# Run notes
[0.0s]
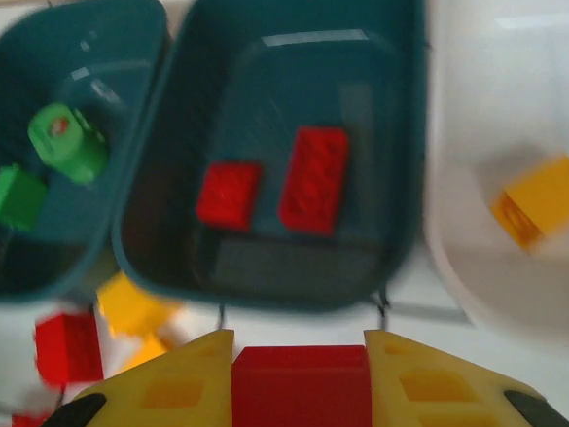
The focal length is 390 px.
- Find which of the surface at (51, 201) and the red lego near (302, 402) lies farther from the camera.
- The surface at (51, 201).
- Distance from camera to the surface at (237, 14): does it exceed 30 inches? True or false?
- False.
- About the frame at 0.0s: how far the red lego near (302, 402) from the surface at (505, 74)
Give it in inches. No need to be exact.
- Approx. 11 inches.
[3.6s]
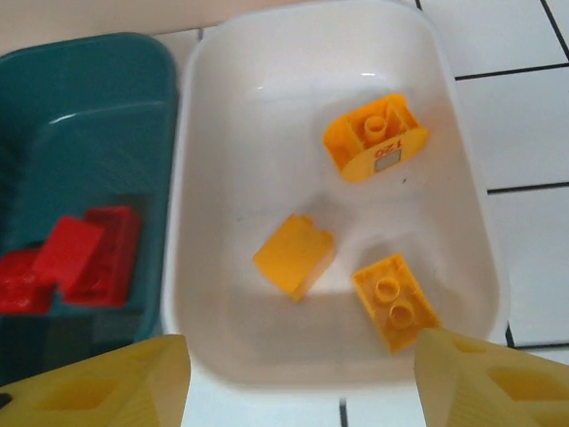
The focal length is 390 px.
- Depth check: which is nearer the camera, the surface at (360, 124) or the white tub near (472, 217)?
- The white tub near (472, 217).
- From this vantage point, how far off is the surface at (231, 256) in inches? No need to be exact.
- Approx. 10 inches.
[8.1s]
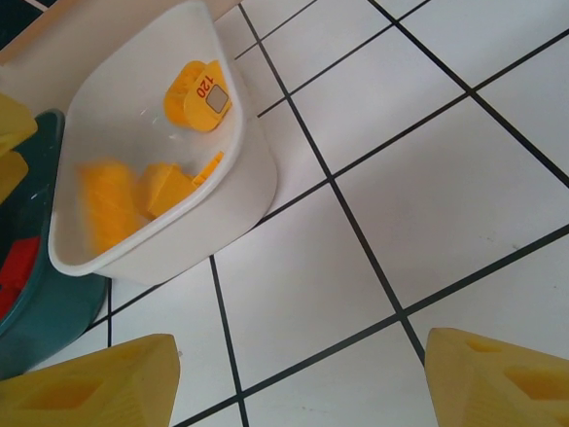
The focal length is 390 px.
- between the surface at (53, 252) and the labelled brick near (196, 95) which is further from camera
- The labelled brick near (196, 95).
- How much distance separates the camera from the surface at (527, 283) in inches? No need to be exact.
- Approx. 7 inches.
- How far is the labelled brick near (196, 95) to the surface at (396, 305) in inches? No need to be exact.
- Approx. 9 inches.
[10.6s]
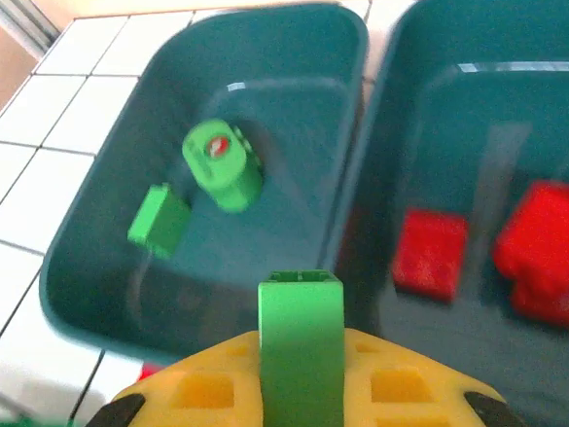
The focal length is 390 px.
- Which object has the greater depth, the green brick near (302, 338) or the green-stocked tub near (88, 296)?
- The green-stocked tub.
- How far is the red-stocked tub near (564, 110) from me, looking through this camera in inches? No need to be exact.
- Approx. 9 inches.
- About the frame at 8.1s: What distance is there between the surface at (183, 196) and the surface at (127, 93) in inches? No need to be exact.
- Approx. 6 inches.
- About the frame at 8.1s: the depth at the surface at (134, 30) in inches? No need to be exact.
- Approx. 17 inches.
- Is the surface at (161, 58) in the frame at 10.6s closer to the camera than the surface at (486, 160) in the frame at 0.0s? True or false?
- False.
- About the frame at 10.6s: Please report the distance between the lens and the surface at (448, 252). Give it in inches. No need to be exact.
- Approx. 8 inches.
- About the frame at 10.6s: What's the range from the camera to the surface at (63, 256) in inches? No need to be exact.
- Approx. 9 inches.
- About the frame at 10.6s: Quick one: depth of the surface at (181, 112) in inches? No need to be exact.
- Approx. 12 inches.
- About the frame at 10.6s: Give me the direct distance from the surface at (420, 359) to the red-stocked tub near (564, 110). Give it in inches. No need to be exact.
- Approx. 9 inches.
